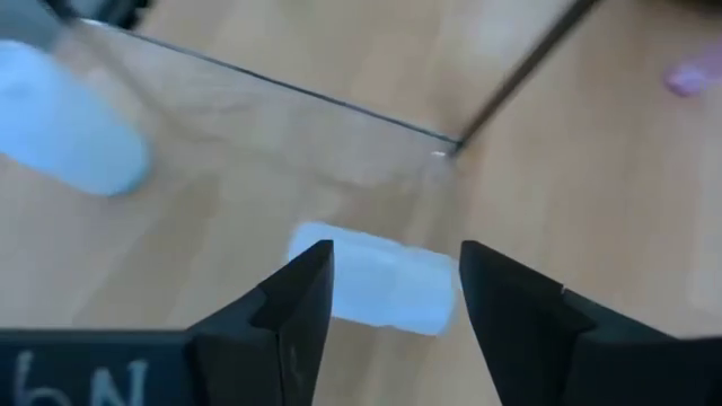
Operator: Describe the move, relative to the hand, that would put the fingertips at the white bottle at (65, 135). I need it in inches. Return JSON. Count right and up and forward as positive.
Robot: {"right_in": -4.2, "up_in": 1.4, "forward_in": 0.9}
